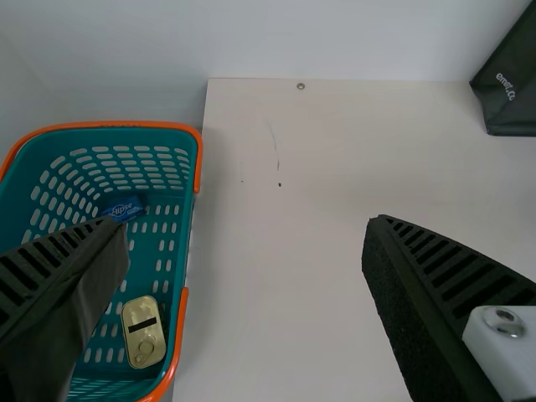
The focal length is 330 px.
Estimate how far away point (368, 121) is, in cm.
57.2
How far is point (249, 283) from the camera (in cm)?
43.4
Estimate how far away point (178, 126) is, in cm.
49.4
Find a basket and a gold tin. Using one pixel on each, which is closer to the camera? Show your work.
Basket: at (159, 251), depth ≈ 59.4 cm
Gold tin: at (145, 332), depth ≈ 48.6 cm
Compare the depths: 48.6 < 59.4
Answer: gold tin
